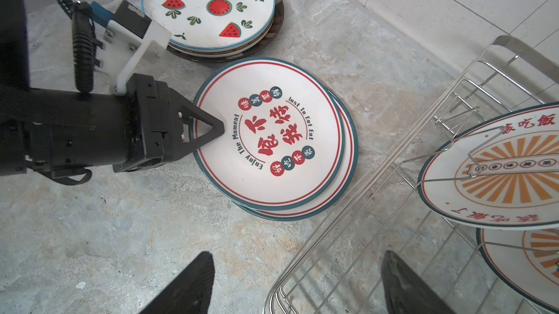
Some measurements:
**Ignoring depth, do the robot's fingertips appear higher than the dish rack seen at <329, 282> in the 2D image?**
yes

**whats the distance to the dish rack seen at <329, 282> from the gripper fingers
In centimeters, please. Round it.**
19

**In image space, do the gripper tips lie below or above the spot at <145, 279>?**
above

